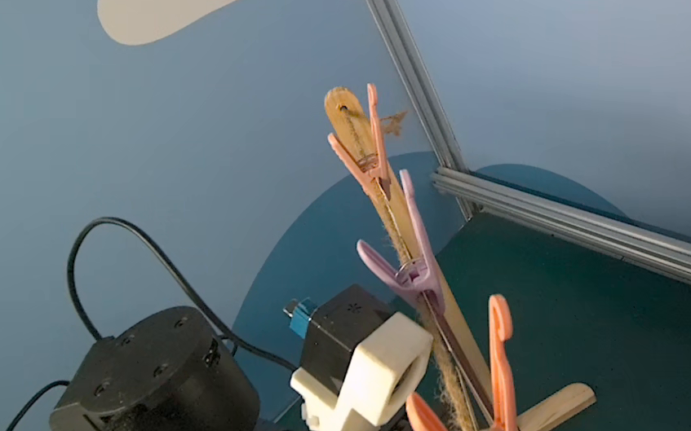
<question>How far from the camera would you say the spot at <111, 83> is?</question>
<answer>Approximately 73.6 centimetres</answer>
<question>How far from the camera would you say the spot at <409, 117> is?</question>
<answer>Approximately 93.6 centimetres</answer>
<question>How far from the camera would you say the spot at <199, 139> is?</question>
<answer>Approximately 79.6 centimetres</answer>
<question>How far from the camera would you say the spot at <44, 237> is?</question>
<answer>Approximately 74.8 centimetres</answer>
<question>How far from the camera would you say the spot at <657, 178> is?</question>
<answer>Approximately 62.0 centimetres</answer>
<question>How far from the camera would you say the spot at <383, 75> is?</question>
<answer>Approximately 90.1 centimetres</answer>
